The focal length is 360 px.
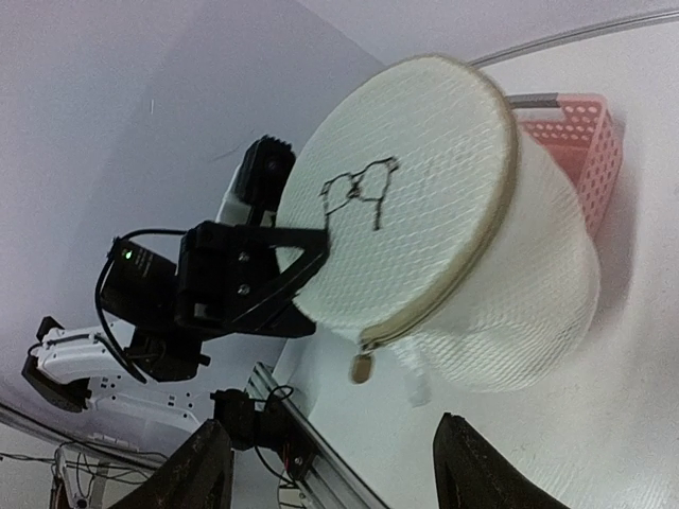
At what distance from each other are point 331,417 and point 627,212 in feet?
1.60

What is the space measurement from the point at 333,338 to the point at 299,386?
0.12 metres

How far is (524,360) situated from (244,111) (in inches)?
26.27

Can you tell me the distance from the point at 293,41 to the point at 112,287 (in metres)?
0.67

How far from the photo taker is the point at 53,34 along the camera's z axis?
18.28 inches

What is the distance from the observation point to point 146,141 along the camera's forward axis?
0.59 m

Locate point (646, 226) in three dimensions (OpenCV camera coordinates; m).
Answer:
(0.301, -0.028, 0.258)

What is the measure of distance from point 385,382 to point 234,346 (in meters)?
0.37

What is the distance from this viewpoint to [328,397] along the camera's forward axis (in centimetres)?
56.1

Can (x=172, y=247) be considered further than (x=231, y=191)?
Yes

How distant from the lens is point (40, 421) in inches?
20.29

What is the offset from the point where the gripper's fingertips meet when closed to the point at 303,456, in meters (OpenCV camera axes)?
(-0.045, 0.265, 0.420)

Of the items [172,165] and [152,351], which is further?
[172,165]

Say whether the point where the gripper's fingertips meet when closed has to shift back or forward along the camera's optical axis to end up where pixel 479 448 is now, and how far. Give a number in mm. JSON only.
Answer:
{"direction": "back", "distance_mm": 21}

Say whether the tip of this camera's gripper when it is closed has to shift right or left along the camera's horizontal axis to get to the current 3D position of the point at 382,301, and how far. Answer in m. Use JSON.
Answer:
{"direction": "right", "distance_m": 0.020}

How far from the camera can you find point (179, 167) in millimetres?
630

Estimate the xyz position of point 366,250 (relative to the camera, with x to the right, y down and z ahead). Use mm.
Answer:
(15, -2, 164)

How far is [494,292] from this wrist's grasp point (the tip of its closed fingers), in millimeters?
94

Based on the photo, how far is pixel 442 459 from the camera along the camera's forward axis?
0.09m

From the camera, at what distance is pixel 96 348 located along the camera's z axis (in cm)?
34.0

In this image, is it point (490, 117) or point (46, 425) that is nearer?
point (490, 117)

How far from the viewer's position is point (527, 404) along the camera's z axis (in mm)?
299

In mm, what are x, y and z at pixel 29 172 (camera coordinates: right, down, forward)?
(-550, -151, 490)

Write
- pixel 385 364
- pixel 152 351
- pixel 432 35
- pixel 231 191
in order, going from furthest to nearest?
1. pixel 432 35
2. pixel 385 364
3. pixel 152 351
4. pixel 231 191

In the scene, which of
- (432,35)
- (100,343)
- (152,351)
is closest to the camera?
(152,351)

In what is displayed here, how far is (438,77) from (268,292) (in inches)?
5.76

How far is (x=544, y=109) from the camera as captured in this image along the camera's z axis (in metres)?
0.34
